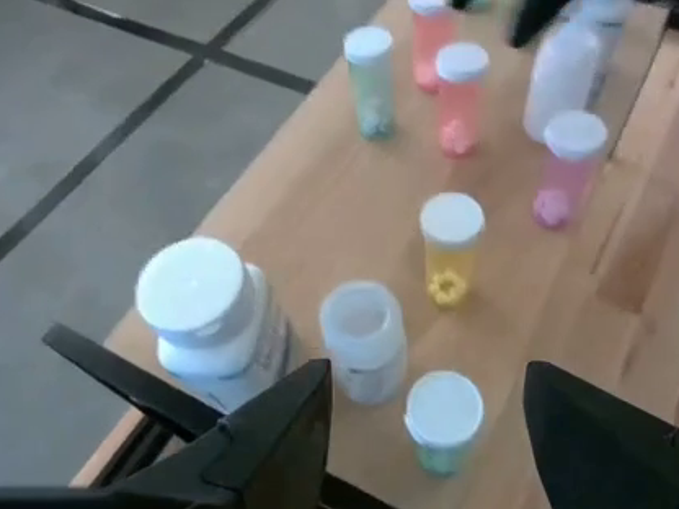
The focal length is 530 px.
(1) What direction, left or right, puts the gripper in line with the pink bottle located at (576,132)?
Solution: right
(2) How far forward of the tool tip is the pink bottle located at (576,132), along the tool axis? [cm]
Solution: 15.7cm
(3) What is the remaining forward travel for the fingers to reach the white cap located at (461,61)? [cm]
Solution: 20.0cm
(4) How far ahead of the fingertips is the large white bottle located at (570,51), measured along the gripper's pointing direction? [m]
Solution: 0.205m
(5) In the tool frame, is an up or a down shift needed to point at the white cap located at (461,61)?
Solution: up
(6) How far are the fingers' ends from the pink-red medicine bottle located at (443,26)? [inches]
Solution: 10.8in
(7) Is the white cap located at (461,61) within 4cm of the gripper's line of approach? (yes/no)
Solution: no
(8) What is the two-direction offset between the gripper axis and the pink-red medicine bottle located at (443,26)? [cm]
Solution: 2.0cm to the right, 9.9cm up
